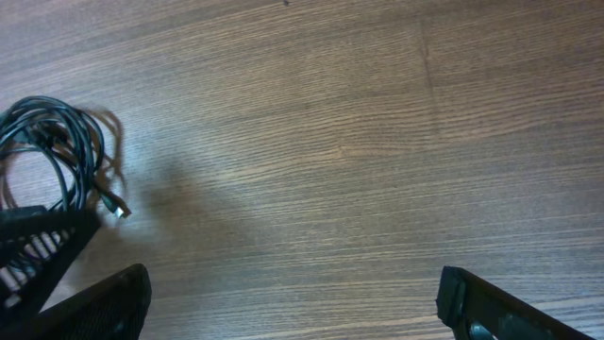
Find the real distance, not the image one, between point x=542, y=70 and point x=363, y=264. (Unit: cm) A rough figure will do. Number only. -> 20
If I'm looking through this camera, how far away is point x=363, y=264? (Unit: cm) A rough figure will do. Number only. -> 23
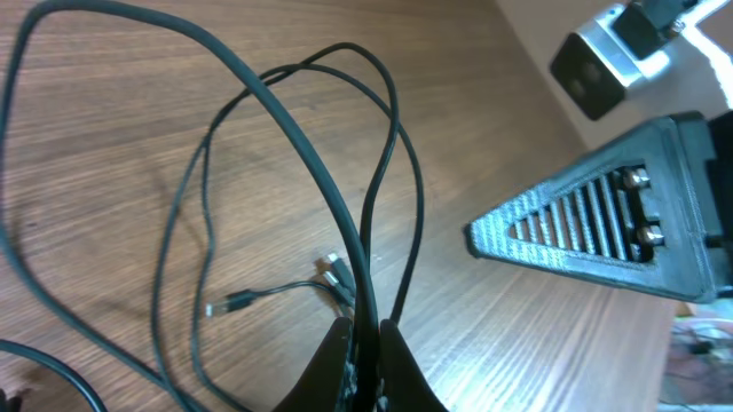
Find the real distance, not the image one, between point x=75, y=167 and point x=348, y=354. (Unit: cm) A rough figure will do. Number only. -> 25
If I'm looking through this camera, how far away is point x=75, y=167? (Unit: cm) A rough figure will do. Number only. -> 23
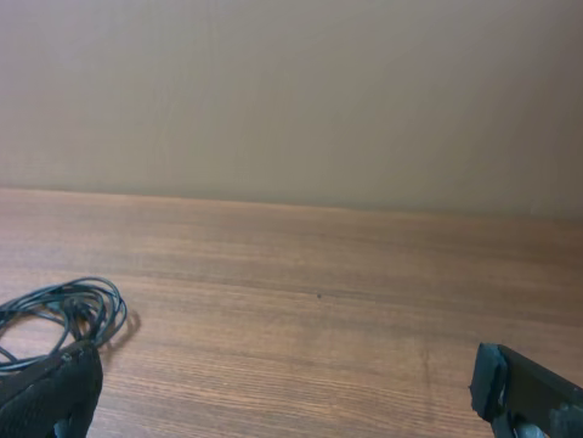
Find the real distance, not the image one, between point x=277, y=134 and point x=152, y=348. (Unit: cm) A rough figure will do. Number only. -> 37
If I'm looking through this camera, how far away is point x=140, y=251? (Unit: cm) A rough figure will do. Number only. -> 51
